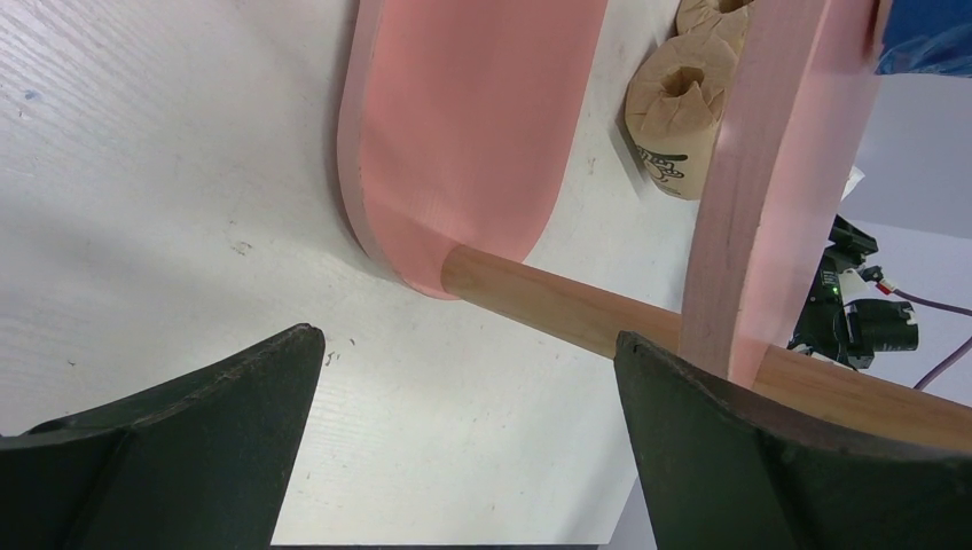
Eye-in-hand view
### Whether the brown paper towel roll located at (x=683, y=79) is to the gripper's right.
yes

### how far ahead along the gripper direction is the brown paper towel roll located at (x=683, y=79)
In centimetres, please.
33.1 cm

